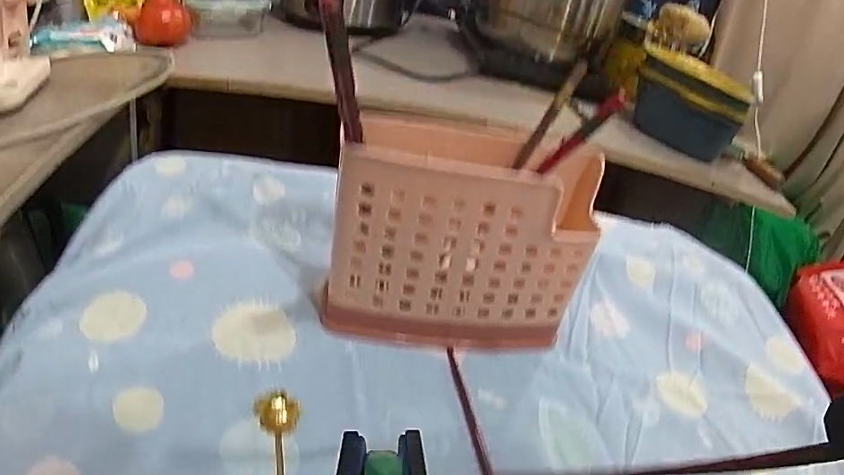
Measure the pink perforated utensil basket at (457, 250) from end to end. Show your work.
Actual size ~ 16.0 cm
Endpoints: (451, 345), (477, 127)
Size in pixels = sqrt((477 - 451)**2 + (345 - 127)**2) = 220 px
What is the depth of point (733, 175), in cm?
82.2
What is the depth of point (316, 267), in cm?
45.7
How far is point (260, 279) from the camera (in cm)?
43.1
